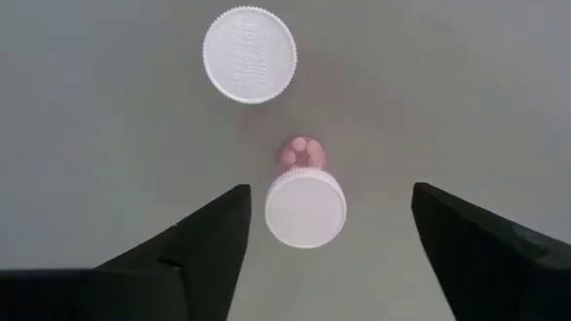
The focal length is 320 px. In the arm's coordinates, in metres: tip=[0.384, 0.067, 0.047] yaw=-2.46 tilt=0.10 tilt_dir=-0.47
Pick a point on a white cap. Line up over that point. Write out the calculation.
White cap: at (249, 47)
Spot straight below the gripper: (339, 200)
Offset right in the image ≈ -0.027 m
Offset up in the image ≈ 0.050 m
Image right, in the arm's axes = (cos(yaw), sin(yaw)) = (cos(-2.46), sin(-2.46)) = (-0.777, -0.630)
Image up, in the arm's axes = (-sin(yaw), cos(yaw)) = (0.630, -0.777)
Move = offset right × image right + offset up × image up = -0.027 × (-0.777, -0.630) + 0.050 × (0.630, -0.777) = (0.052, -0.022) m
Target = tip + move = (0.384, 0.067) + (0.052, -0.022) = (0.436, 0.045) m
Distance to move = √(0.052² + (-0.022)²) = 0.056 m
Lined up before moving (within 0.02 m)? 0.056 ≥ 0.02, so no
